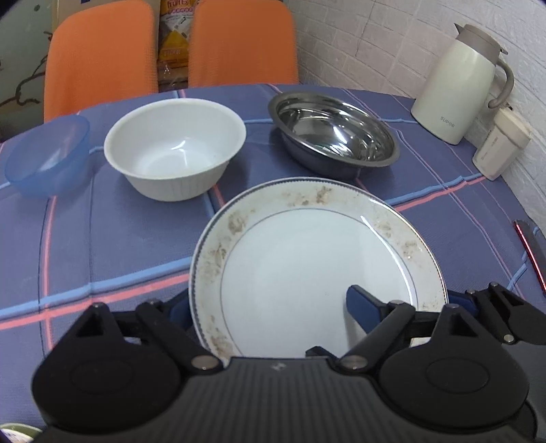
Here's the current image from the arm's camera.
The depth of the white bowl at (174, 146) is 21.9 centimetres.
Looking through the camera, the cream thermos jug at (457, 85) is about 33.5 centimetres away.
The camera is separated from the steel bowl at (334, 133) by 27.6 centimetres.
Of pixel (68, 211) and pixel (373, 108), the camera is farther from pixel (373, 108).
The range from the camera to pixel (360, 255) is 18.3 centimetres.
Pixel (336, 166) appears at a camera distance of 22.0 centimetres.
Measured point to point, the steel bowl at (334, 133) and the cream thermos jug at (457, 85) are 31.7 centimetres apart.
